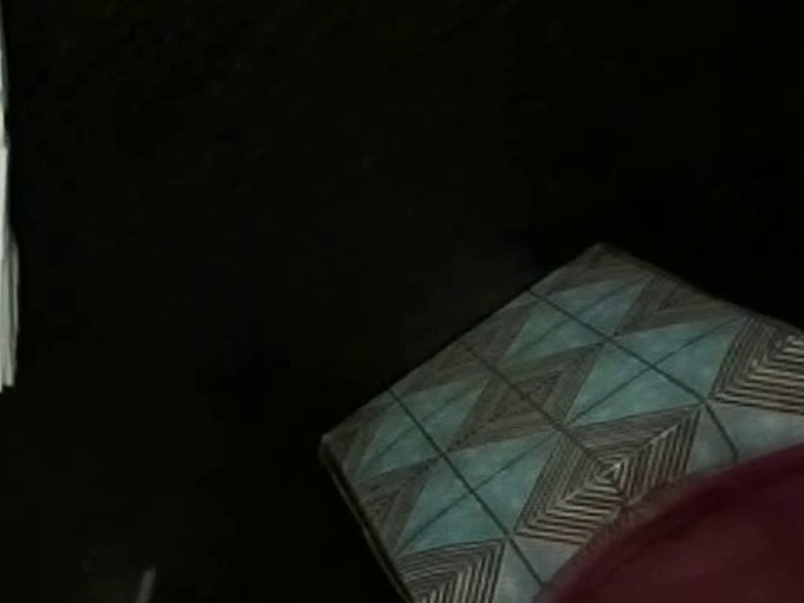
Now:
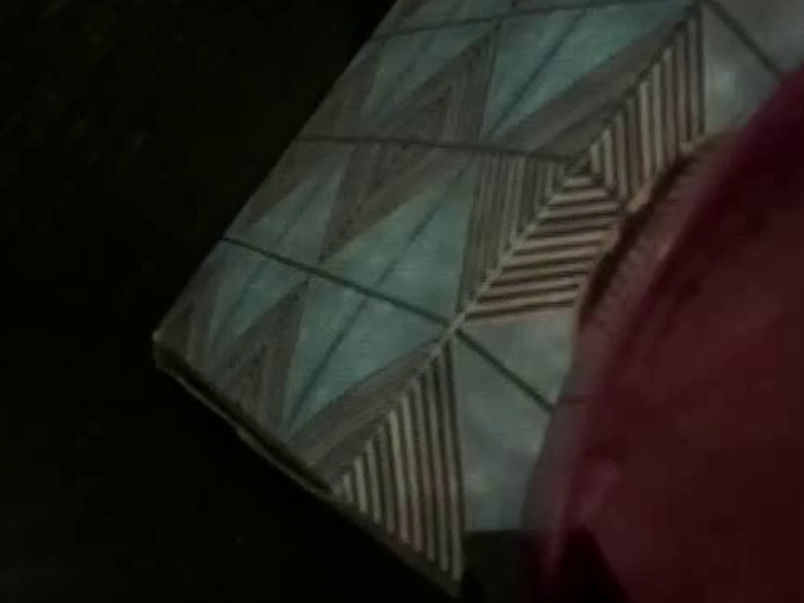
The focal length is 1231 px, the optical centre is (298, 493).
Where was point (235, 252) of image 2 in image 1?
[395, 409]
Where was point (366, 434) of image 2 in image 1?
[443, 578]
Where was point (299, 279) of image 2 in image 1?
[432, 456]
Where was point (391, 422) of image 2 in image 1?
[459, 577]
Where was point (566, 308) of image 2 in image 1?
[575, 545]
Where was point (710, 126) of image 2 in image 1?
[688, 470]
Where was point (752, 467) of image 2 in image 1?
out of view
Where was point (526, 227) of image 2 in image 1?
[567, 495]
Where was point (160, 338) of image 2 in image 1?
[327, 441]
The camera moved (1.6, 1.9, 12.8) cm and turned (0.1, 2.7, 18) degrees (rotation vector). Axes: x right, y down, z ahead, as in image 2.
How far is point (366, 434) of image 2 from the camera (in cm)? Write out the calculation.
Same point in image 1: (443, 578)
Lens distortion: small
Corrected for the turn = (443, 578) rotated by (-0.1, -2.7, -18) degrees = (405, 540)
Parallax in y = 540 - 434 = 106 px
Pixels from centre = 540 - 493 = 47 px
Depth = (focal length * move down - pixels from centre * move ahead) / parallax = (1231 * 1.9 - 47 * 12.8) / 106 = (2338.9 - 601.6) / 106 = 1737.3 / 106 = 16.4 cm
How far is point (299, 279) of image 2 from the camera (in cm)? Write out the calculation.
Same point in image 1: (432, 456)
Lens distortion: small
Corrected for the turn = (432, 456) rotated by (-0.1, -2.7, -18) degrees = (357, 428)
Parallax in y = 428 - 279 = 149 px
Pixels from centre = 428 - 493 = -65 px
Depth = (focal length * move down - pixels from centre * move ahead) / parallax = (1231 * 1.9 - (-65) * 12.8) / 149 = (2338.9 - (-832)) / 149 = 3170.9 / 149 = 21.3 cm
